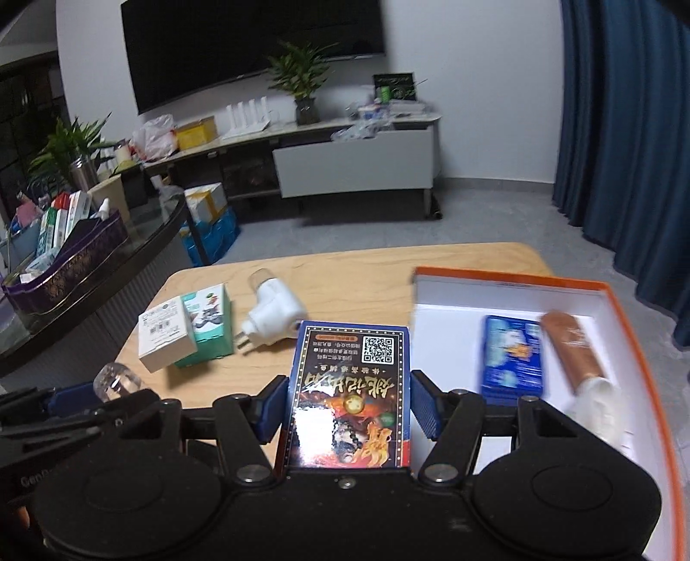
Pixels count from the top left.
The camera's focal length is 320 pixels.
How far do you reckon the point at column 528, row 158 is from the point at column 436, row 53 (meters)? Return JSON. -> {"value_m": 0.75}
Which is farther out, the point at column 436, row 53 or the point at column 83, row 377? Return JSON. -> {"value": "point at column 436, row 53"}
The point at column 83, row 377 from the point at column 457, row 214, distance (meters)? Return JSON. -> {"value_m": 1.49}
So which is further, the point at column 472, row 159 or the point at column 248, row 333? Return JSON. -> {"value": "point at column 472, row 159"}
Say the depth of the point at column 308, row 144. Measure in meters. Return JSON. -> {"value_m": 1.20}
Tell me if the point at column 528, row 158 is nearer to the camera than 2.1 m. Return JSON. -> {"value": true}
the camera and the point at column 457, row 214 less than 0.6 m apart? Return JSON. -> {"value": false}
